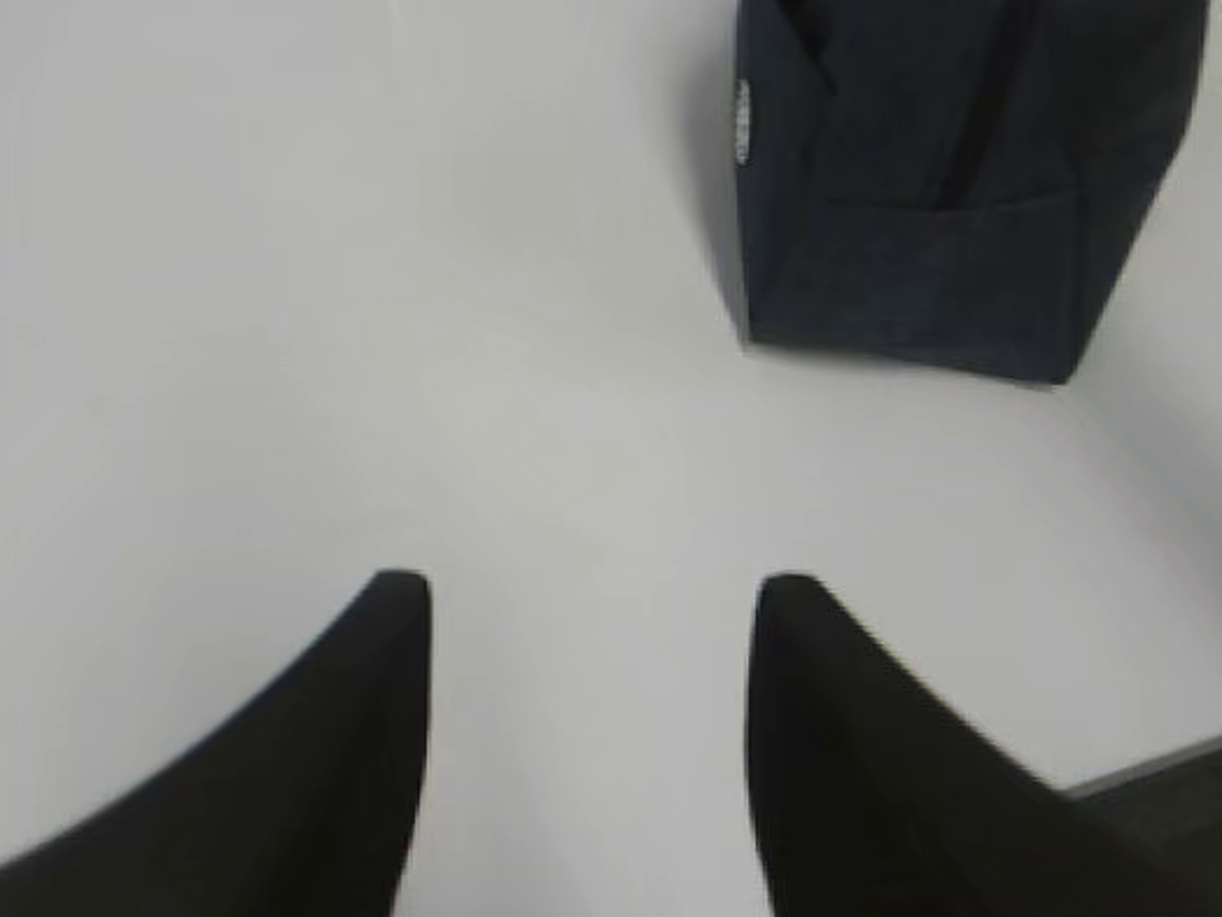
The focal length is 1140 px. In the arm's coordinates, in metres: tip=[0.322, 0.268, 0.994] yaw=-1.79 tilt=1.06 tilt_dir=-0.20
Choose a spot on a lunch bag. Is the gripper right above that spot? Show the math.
Lunch bag: pixel (980, 99)
Where the gripper would land: below the image
Error right in the image ≈ 0.124 m
Error up in the image ≈ 0.240 m
Image right, in the arm's axes = (cos(yaw), sin(yaw)) = (cos(-1.79), sin(-1.79)) = (-0.217, -0.976)
Image up, in the arm's axes = (-sin(yaw), cos(yaw)) = (0.976, -0.217)
Move = error right × image right + error up × image up = 0.124 × (-0.217, -0.976) + 0.240 × (0.976, -0.217) = (0.207, -0.173) m
Goal = tip + move = (0.322, 0.268) + (0.207, -0.173) = (0.529, 0.095) m
Distance to move = √(0.207² + (-0.173)²) = 0.270 m
Lined up (within 0.02 m)? 0.270 ≥ 0.02, so no
